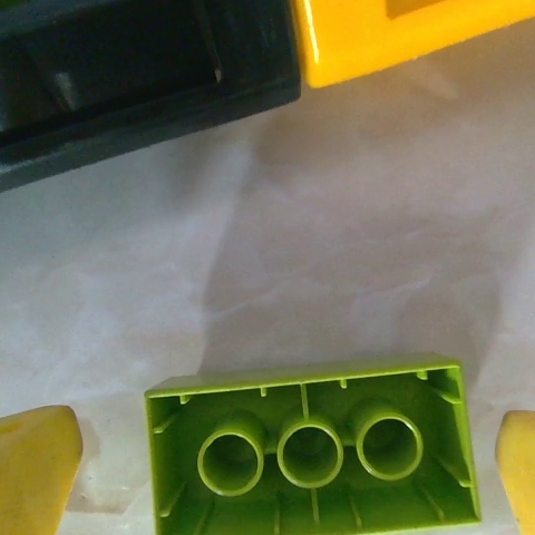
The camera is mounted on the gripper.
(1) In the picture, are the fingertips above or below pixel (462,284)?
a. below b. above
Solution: a.
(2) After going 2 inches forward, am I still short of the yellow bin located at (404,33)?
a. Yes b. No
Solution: b.
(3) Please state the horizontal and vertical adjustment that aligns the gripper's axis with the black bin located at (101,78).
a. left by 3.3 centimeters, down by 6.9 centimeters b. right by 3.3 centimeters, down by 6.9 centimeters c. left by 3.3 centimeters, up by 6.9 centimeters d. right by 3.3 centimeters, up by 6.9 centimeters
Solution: c.
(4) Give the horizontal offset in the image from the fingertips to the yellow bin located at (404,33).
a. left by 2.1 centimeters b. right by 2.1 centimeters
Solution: b.
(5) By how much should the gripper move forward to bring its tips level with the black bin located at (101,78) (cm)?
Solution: 1.5 centimeters.
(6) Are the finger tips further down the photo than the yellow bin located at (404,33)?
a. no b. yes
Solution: b.
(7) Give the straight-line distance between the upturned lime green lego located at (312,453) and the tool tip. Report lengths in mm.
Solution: 8 millimeters.
